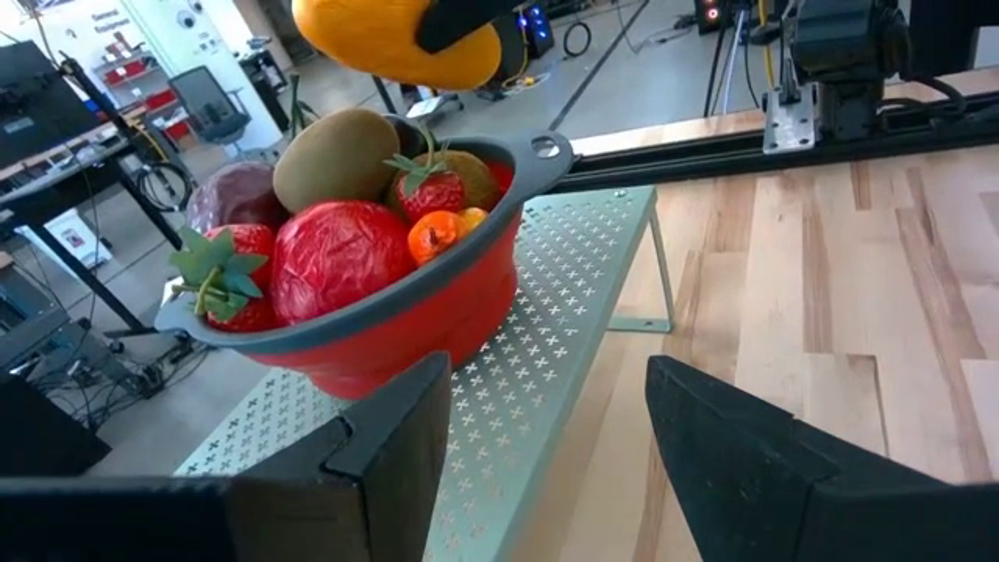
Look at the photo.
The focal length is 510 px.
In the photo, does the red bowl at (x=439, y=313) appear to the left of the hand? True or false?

true

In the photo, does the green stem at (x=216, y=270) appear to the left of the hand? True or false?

true

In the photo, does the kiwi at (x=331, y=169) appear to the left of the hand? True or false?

true

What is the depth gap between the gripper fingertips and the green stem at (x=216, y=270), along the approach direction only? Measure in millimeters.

Estimated 107 mm.

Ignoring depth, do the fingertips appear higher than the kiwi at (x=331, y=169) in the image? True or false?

False.

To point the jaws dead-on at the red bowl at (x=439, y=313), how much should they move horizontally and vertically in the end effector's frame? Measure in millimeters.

Move the gripper 40 mm to the left and 35 mm down.

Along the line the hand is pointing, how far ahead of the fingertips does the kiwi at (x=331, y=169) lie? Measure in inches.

I'd say 6.2 in.

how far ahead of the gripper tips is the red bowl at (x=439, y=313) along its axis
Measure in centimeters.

Looks like 11.5 cm.

